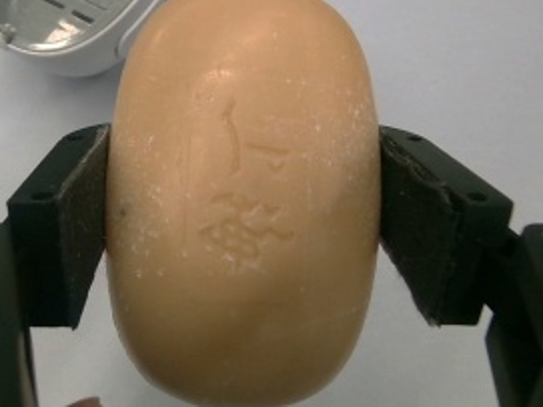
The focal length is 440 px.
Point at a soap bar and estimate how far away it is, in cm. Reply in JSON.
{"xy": [243, 175], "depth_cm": 8.1}
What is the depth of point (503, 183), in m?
0.206
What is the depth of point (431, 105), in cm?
21.6
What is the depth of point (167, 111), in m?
0.087
